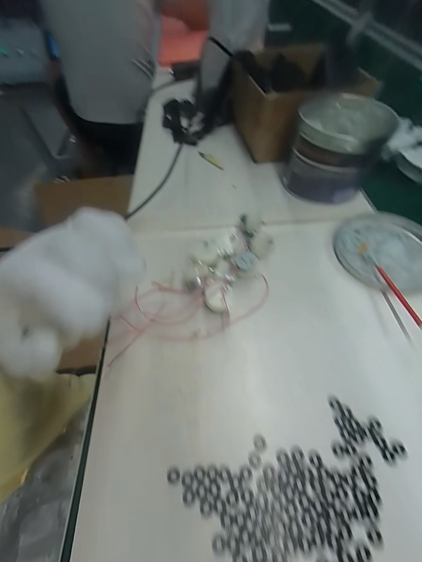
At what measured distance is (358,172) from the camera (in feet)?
1.061

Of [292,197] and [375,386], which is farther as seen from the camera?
[292,197]

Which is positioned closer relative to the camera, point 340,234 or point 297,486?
point 297,486

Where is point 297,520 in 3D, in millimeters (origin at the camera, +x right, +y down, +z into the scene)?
(67, 185, 175)

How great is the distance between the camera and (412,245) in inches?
12.20

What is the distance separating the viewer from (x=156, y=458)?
204mm

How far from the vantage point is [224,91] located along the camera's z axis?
0.485 metres

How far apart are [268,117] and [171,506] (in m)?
0.509

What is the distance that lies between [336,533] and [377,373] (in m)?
0.136

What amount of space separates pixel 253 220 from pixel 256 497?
0.973 ft

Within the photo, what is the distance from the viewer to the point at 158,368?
23.6 cm

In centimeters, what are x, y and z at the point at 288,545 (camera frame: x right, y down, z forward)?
(5.7, 19.5, 16.8)

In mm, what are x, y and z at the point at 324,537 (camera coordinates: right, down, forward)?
(84, 191, 169)

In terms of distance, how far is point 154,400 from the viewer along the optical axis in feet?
0.731

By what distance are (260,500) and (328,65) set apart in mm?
1458

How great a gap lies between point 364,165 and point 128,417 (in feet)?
1.380

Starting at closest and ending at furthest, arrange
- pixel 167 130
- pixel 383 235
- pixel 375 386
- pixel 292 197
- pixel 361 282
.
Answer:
pixel 375 386 → pixel 361 282 → pixel 383 235 → pixel 292 197 → pixel 167 130

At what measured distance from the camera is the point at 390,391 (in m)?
0.222

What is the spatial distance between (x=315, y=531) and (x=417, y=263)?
1.022 feet

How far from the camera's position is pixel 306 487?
0.608 feet

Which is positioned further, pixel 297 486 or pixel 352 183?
pixel 352 183

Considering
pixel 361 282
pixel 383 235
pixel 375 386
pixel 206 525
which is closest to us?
pixel 206 525

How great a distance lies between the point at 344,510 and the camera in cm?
17.7
